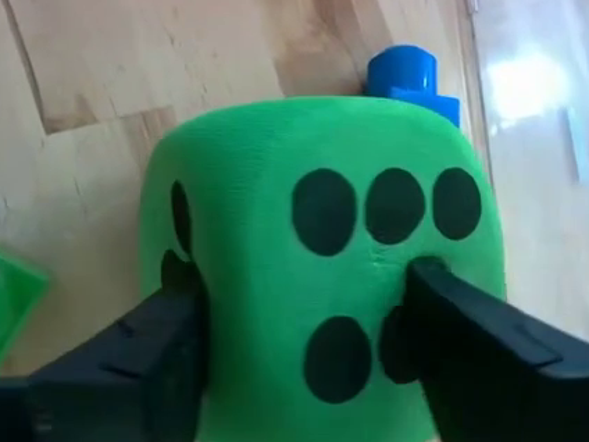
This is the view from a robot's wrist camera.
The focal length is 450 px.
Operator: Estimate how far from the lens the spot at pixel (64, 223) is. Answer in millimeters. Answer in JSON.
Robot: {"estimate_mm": 128}
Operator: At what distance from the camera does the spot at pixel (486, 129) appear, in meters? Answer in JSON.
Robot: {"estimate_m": 0.190}
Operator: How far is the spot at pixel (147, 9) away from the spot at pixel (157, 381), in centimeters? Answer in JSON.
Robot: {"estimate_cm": 11.6}
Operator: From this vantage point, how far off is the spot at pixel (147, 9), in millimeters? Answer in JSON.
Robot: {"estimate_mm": 135}
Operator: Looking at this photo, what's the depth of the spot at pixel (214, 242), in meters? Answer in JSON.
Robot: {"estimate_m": 0.081}
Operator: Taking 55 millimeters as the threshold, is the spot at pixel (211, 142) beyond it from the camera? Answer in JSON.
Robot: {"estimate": true}
